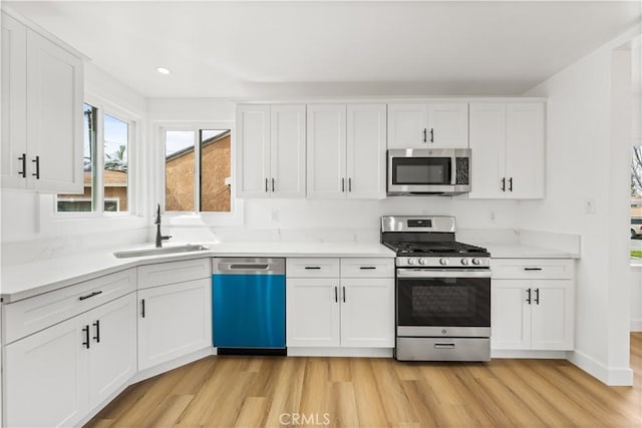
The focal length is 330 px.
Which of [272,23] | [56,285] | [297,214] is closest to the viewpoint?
[56,285]

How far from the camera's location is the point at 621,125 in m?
2.43

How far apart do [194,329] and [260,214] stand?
4.32 feet

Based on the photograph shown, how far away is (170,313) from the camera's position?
102 inches

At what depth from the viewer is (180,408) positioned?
2150 mm

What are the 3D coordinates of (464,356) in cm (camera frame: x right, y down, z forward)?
(120, 119, 275)

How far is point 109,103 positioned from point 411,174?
2854 millimetres

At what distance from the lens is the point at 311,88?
3.32 metres

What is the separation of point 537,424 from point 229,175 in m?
3.32

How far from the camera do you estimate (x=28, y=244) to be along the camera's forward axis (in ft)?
7.20

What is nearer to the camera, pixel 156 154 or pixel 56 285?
pixel 56 285

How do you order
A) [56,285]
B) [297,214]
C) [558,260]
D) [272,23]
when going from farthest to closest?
[297,214], [558,260], [272,23], [56,285]

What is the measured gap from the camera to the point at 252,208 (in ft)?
11.7

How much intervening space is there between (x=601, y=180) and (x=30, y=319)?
3693 mm

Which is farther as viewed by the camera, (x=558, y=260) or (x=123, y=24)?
(x=558, y=260)

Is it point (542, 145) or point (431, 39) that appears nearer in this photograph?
point (431, 39)

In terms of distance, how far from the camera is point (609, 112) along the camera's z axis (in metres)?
2.45

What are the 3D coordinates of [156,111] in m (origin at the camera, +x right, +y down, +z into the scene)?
(-1.77, -1.11, 3.57)

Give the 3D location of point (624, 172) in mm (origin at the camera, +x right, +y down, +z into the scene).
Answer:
(2234, -303, 2432)

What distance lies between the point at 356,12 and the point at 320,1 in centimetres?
24

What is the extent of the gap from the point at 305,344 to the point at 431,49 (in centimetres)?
258

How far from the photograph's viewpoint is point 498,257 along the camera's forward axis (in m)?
2.79

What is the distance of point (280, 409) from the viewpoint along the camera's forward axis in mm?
2139
